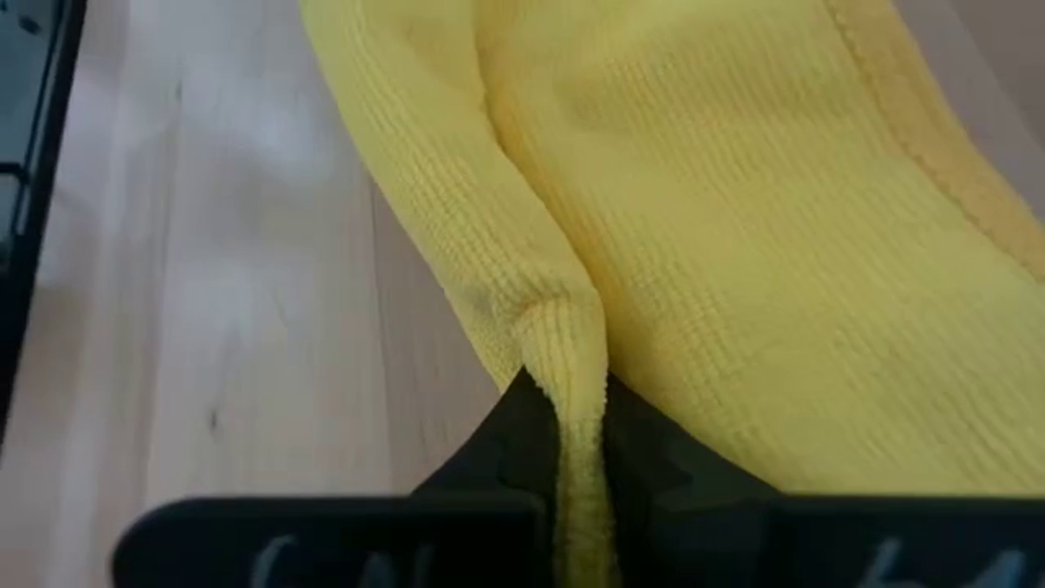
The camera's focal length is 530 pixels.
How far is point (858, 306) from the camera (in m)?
0.086
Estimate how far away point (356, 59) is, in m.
0.111
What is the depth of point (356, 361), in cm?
13.8
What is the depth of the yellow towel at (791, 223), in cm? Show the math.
True size ≈ 9.6 cm
Opposite edges: (446, 295), (1004, 180)
Size in pixels = √((1004 - 446)² + (295 - 180)²) = 570 px
Depth = focal length × true size / size in pixels = 530 × 9.6 / 570 = 8.9 cm
